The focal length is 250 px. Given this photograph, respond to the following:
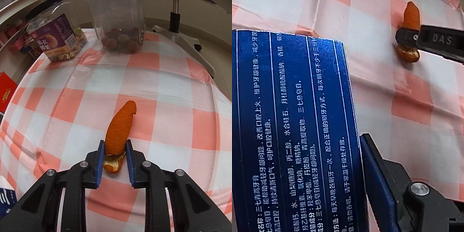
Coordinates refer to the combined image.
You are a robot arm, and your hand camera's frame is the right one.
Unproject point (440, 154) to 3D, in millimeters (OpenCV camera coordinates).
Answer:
(102, 44, 261)

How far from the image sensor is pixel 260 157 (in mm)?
93

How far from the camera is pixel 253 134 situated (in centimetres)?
9.4

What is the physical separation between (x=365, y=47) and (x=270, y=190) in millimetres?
191

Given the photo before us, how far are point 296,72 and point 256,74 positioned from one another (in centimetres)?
1.7

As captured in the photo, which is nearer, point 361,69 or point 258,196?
point 258,196

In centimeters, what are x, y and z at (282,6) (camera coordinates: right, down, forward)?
(-6.0, -10.2, 21.3)

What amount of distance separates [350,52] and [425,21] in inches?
5.92

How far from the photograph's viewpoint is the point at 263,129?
0.095 meters

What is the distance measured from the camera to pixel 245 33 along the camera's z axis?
0.097 meters

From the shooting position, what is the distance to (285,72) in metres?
0.102

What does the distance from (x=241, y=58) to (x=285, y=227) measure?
2.83 inches

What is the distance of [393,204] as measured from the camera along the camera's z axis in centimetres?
8.1

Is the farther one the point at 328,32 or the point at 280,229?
the point at 328,32

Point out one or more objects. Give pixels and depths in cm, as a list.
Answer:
- blue toothpaste box [298,135]: 10.1 cm
- peel [411,14]: 27.6 cm

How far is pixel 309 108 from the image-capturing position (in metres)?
0.104

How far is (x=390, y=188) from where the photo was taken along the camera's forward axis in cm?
8.6

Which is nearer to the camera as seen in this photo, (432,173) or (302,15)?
(302,15)
